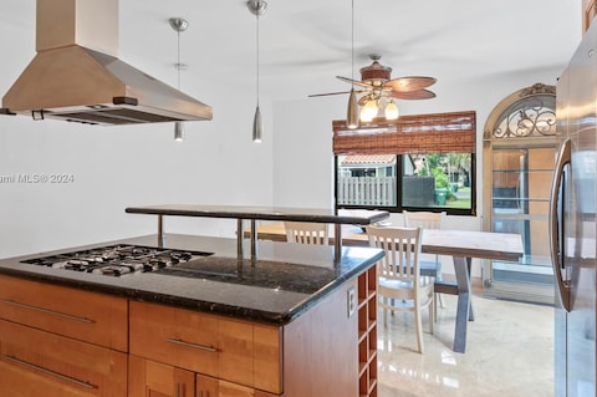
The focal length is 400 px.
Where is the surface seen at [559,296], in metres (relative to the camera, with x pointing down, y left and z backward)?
(0.40, -1.06, -1.59)

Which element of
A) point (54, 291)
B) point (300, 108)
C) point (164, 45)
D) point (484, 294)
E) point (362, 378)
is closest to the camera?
point (54, 291)

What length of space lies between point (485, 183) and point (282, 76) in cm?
253

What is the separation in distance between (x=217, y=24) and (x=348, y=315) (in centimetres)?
223

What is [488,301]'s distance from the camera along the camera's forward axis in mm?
4056

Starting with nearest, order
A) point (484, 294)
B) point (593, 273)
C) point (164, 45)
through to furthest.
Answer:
point (593, 273) < point (164, 45) < point (484, 294)

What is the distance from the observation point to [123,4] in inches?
98.1

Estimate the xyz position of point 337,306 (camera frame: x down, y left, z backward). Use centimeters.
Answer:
(42, -15, -155)

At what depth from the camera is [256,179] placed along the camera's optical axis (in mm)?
5369

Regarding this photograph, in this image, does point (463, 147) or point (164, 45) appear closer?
point (164, 45)

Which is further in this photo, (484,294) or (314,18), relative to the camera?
(484,294)

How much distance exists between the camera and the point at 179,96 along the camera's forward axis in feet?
6.26

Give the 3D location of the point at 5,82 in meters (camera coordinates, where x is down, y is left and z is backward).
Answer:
(-0.81, 2.03, -2.79)

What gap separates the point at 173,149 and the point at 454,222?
3175mm

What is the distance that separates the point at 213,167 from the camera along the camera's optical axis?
4.59 m

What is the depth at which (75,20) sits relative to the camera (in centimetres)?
170

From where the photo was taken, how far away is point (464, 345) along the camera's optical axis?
2.92 m

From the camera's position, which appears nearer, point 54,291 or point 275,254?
point 54,291

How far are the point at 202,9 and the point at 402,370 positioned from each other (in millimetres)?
2730

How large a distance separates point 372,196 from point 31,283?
13.2 feet

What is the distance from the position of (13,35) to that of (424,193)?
423 cm

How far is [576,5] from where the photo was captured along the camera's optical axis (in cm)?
240

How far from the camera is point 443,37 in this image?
9.84 ft
